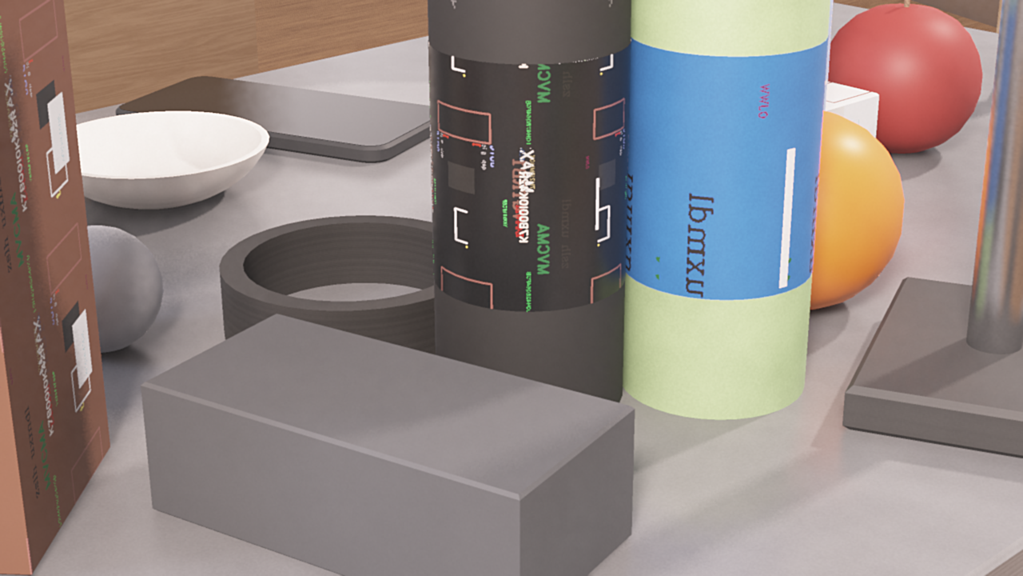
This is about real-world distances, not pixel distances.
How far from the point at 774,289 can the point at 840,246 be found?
0.066 metres

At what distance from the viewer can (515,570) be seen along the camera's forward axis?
15.85 inches

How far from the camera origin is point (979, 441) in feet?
1.630

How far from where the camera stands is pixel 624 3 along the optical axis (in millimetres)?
481

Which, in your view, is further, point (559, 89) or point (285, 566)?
point (559, 89)

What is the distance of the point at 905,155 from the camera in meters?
0.770

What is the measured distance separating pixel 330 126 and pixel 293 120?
0.021 metres

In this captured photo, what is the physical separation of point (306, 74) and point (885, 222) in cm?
42.5

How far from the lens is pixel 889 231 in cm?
57.5

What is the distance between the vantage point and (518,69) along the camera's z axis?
470 millimetres

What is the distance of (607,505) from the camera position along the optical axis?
437mm

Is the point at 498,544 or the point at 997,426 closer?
the point at 498,544

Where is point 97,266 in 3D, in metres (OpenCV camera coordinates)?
(-0.135, -0.007, 0.546)

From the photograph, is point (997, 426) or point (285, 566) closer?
point (285, 566)

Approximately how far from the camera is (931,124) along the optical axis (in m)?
0.742

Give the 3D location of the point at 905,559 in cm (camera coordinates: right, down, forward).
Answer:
(10.4, 7.2, 44.3)

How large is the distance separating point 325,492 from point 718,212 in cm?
14.7
